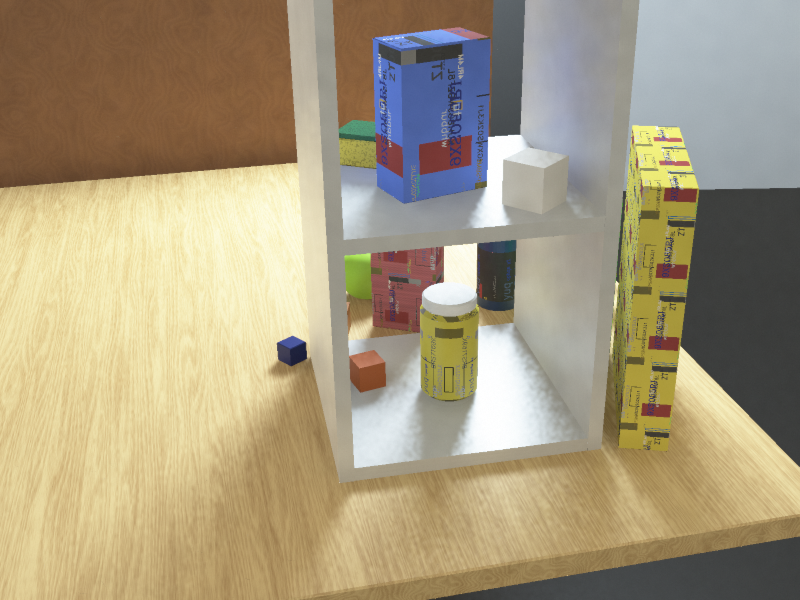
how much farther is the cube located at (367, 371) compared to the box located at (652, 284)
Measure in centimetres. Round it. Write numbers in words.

Seventeen centimetres

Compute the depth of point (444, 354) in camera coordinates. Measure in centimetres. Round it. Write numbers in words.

One hundred fifteen centimetres

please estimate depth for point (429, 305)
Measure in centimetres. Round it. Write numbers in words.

One hundred fourteen centimetres

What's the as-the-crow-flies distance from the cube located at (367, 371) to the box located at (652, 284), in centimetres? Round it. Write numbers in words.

Thirty-six centimetres

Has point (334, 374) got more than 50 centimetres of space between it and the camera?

Yes

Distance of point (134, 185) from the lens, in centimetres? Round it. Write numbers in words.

One hundred ninety-five centimetres

